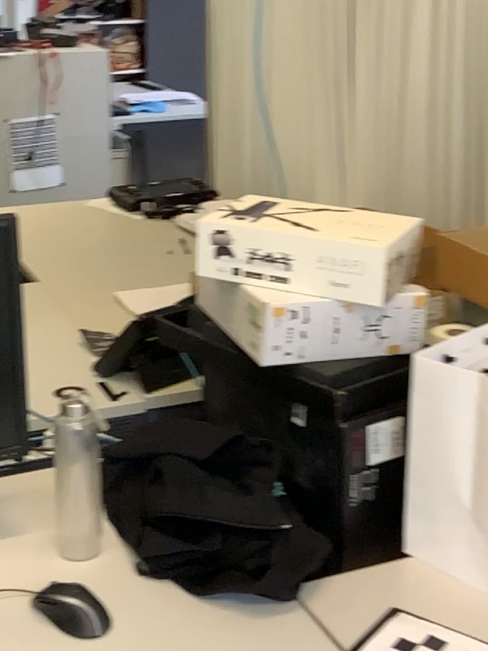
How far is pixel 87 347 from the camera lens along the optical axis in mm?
2546

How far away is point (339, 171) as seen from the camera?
134 inches

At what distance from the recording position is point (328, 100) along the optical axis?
341cm

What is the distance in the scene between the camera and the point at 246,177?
3.91 metres

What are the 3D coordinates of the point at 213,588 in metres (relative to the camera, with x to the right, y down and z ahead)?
(-0.04, 0.35, 1.63)

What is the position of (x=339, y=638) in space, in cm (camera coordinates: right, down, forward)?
(12, 39, 154)

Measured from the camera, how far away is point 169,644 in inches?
59.9

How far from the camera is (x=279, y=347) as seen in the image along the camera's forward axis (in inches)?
68.0

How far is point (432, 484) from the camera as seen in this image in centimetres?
168

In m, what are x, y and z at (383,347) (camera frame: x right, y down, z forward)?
(0.21, 0.03, 1.78)

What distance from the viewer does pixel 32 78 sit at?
14.9 feet

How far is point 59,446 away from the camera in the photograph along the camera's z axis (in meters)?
2.09
